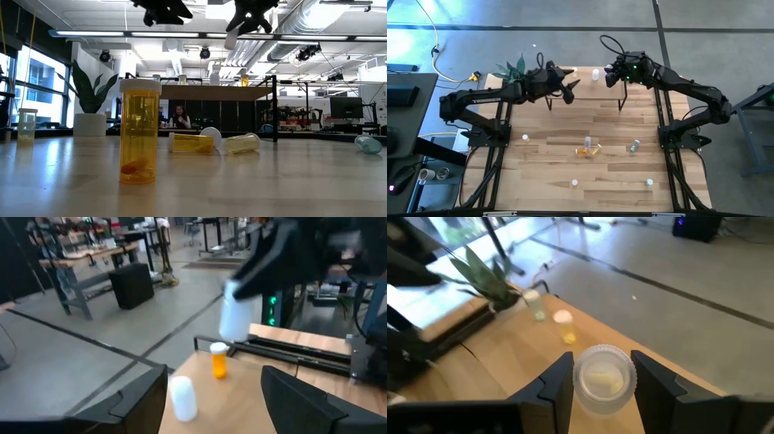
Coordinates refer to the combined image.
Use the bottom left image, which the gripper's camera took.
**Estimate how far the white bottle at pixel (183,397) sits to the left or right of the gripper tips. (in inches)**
1.2 to the left

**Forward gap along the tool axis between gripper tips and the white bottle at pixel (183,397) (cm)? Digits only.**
14.8

